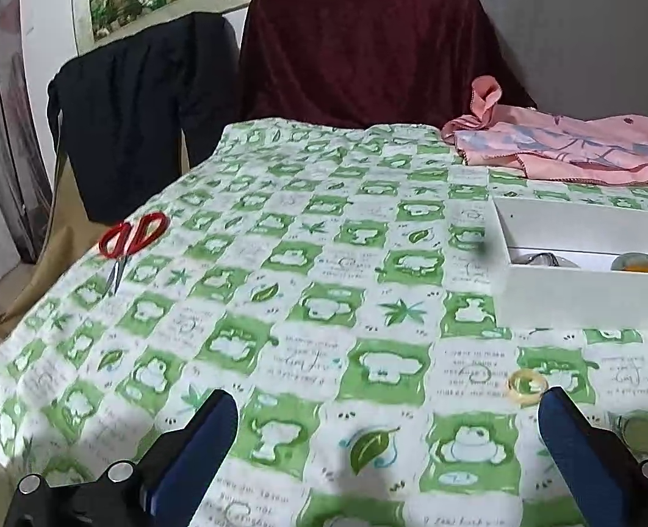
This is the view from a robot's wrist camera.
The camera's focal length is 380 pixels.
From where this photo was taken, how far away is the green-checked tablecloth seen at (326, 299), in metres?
about 0.248m
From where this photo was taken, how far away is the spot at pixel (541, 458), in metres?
about 0.130m
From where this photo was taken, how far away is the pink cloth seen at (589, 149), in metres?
about 0.416m
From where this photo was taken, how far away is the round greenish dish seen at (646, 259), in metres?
about 0.207m
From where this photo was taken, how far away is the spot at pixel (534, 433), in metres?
about 0.141m
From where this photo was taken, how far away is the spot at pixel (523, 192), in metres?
about 0.355m
